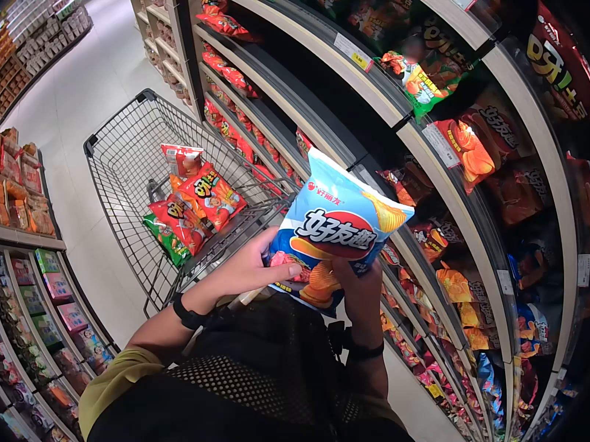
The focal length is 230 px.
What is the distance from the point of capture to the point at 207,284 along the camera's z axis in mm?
313

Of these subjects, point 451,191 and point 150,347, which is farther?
point 451,191

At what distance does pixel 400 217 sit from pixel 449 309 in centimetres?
66.5

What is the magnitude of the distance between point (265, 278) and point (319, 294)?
8.5 cm

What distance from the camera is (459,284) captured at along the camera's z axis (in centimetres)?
55.2

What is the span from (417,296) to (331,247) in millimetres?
672

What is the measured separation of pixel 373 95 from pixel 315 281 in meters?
0.359

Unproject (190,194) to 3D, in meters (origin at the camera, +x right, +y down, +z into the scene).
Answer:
(-0.378, -0.097, 0.765)

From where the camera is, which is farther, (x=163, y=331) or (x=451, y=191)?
(x=451, y=191)

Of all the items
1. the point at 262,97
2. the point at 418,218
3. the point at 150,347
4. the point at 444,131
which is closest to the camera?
the point at 150,347

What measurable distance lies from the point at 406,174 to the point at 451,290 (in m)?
0.408

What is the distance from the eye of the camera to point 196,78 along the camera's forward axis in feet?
3.141

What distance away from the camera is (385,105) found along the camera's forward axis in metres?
0.378

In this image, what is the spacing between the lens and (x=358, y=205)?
28.4 cm

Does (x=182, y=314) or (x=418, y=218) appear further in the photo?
(x=418, y=218)

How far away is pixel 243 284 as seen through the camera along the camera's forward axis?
310mm

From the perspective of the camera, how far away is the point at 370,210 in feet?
0.931

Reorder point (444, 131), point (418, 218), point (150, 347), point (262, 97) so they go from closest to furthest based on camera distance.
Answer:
1. point (150, 347)
2. point (444, 131)
3. point (418, 218)
4. point (262, 97)

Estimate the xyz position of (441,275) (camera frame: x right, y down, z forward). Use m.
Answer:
(0.480, 0.179, 0.614)

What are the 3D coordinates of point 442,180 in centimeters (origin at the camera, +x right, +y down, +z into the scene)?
(29.8, -7.7, 38.4)

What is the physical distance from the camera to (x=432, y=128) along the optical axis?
350 mm

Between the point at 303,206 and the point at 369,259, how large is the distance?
124 mm

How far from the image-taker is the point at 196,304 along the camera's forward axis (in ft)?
1.001
